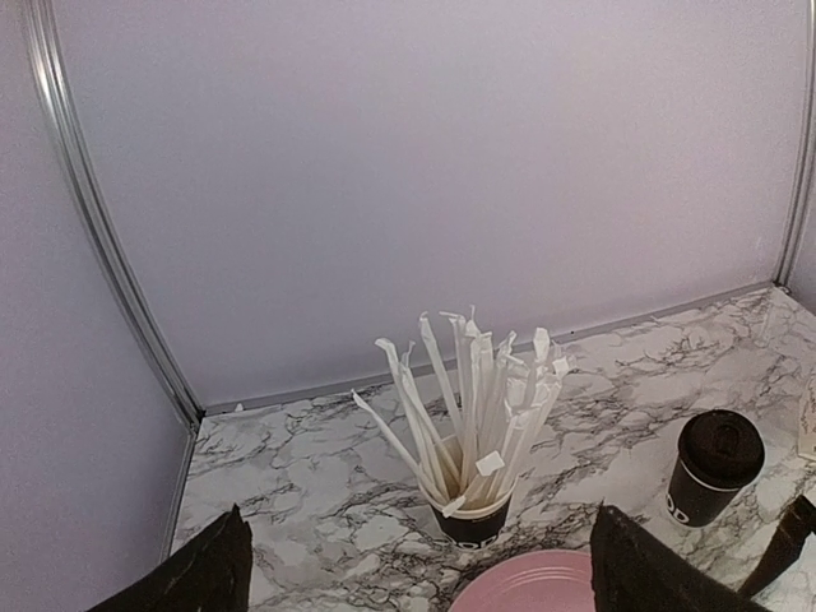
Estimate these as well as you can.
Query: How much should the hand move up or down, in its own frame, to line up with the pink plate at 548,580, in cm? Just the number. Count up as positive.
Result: -28.3
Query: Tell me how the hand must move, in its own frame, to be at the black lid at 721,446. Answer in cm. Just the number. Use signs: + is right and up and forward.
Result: 26.9, -14.6, 16.6
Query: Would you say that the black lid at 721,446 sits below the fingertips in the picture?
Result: no
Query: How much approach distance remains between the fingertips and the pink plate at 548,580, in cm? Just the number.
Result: 14.3
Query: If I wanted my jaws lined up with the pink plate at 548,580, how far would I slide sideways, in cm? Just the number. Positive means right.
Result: 12.4
